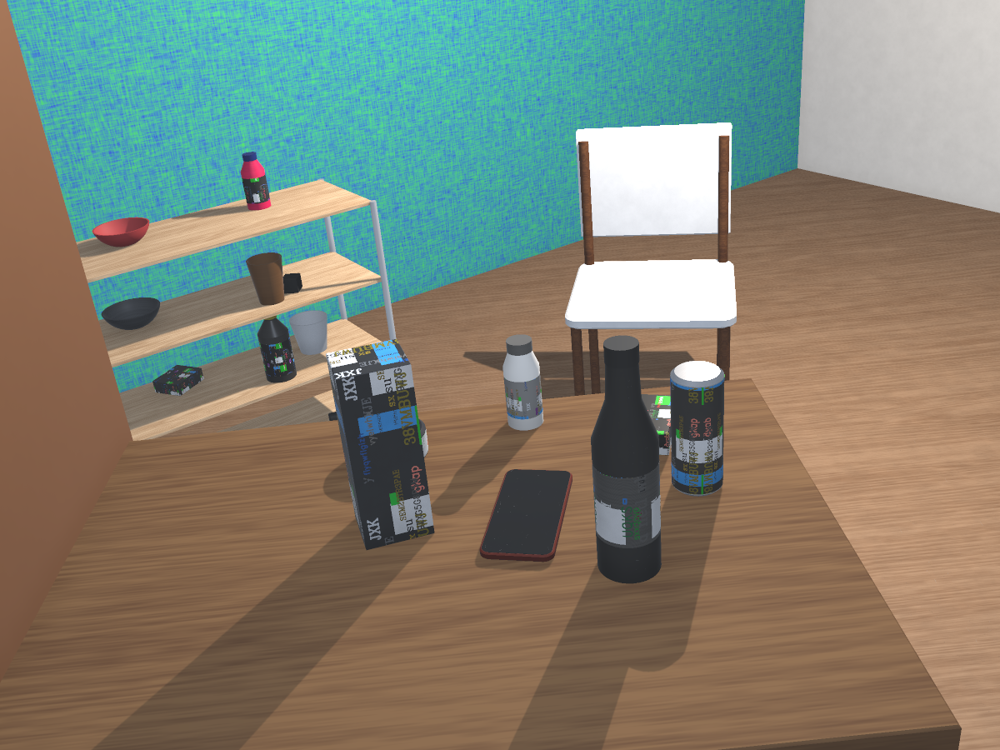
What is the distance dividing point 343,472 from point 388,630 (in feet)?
0.930

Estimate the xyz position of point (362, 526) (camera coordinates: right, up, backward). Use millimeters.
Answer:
(-136, -149, -1013)

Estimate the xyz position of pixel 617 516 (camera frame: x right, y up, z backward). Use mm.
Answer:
(104, -126, -914)

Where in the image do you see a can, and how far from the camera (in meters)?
(697, 427), 1.019 meters

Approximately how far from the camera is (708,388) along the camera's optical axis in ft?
3.280

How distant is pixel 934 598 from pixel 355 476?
1734 millimetres

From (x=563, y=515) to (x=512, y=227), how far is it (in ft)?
10.955

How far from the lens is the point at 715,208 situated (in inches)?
112.63

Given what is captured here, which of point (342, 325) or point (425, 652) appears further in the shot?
point (342, 325)

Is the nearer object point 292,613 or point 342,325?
point 292,613

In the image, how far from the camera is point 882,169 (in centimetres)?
480.0

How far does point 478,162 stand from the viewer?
4094 mm

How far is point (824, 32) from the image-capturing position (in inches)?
189.57

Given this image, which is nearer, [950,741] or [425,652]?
[950,741]

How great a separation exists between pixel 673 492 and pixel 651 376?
2282 mm

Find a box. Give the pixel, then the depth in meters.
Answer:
(382, 442), 0.980 meters

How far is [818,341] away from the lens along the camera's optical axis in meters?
3.448

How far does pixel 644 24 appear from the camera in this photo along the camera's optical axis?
14.257 ft

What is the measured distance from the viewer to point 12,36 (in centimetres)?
105.8
